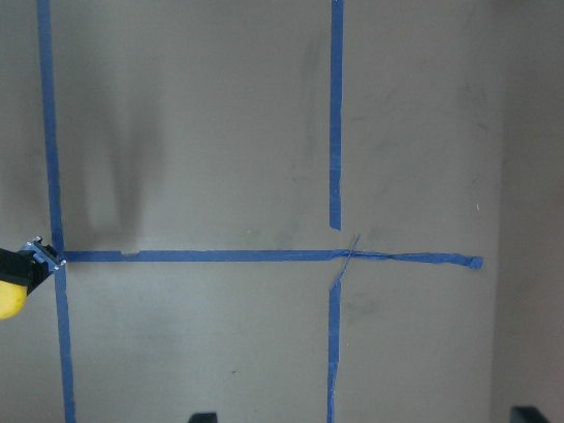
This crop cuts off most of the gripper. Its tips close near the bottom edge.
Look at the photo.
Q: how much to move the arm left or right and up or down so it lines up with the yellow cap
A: Left: 24.0 centimetres, up: 0.3 centimetres
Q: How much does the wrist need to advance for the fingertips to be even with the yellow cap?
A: 18.1 centimetres
